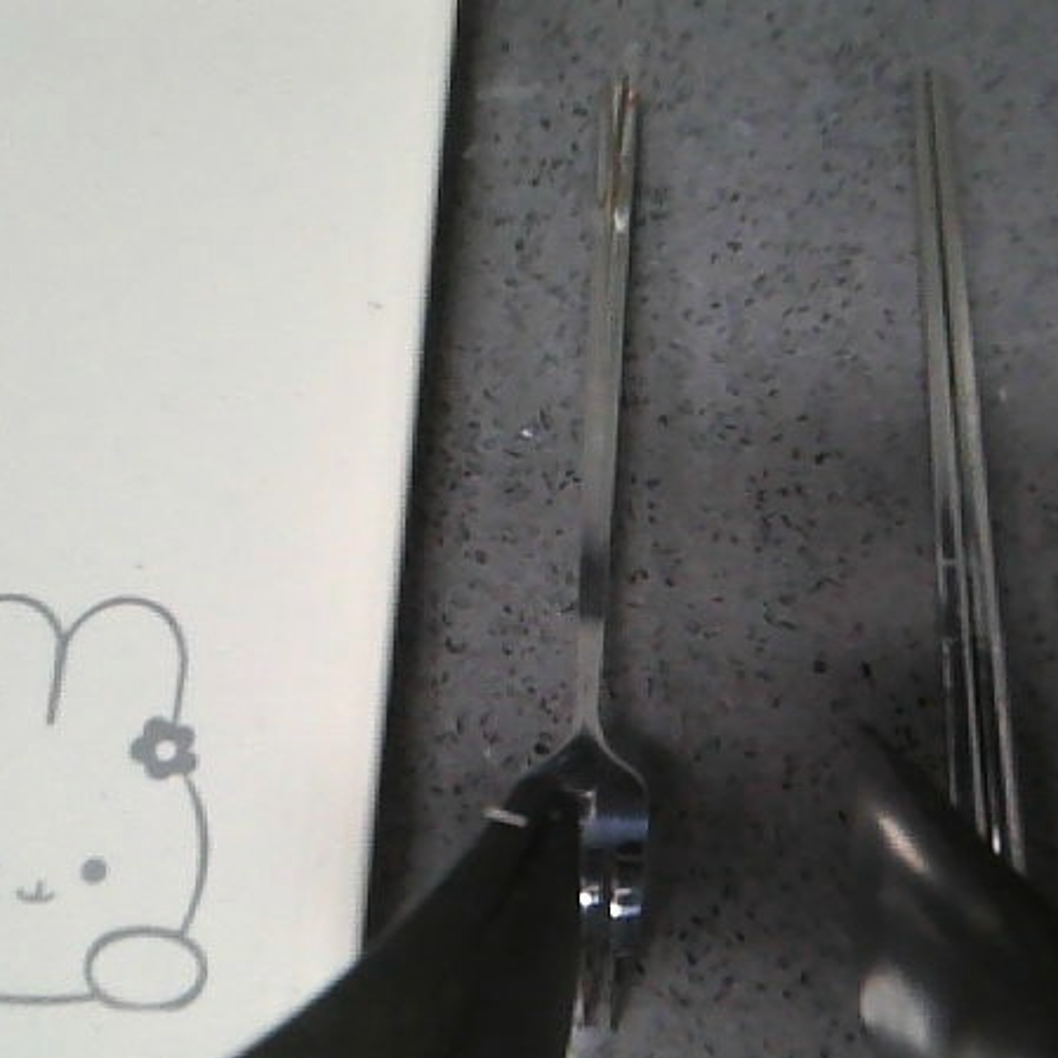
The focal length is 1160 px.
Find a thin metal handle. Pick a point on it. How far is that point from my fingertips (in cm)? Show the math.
Where the fingertips would meet: pixel (729, 856), depth ≈ 11.7 cm
Thin metal handle: pixel (620, 111), depth ≈ 24.6 cm
Forward = object depth - fingertip depth = 24.6 - 11.7 = 12.9 cm
Right of the fingertips ≈ -2.0 cm
Down from the fingertips ≈ -12.2 cm
Distance = √(forward² + right² + down²) = √(12.9² + (-2.0)² + (-12.2)²) = 17.9 cm
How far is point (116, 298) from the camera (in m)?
0.23
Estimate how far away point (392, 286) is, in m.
0.23
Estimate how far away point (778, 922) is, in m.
0.21
